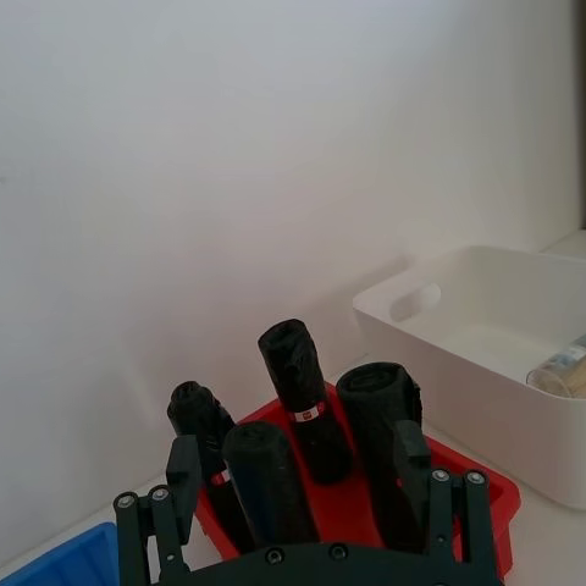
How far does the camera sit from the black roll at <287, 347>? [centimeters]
40 centimeters.
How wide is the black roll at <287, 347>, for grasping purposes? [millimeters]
39 millimeters.
